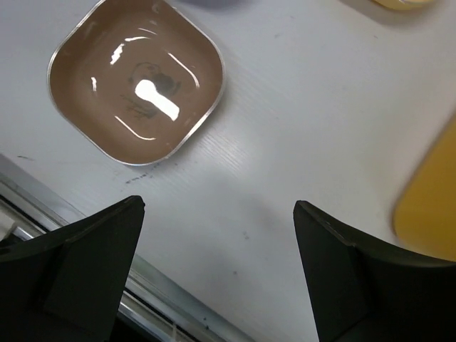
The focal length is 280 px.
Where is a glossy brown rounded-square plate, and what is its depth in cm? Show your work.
Location: (137, 78)
Endpoints: (86, 136), (187, 20)
Size in the image = √((187 − 86)² + (136 − 20)²) = 154 px
Physical size ≈ 14.6 cm
Depth = focal length × physical size ÷ size in the image = 280 × 14.6 ÷ 154 = 26.5 cm
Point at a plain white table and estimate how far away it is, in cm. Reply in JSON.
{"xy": [285, 107], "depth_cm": 29.2}
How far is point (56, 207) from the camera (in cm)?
28.5
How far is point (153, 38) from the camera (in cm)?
28.3
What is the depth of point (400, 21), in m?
0.30
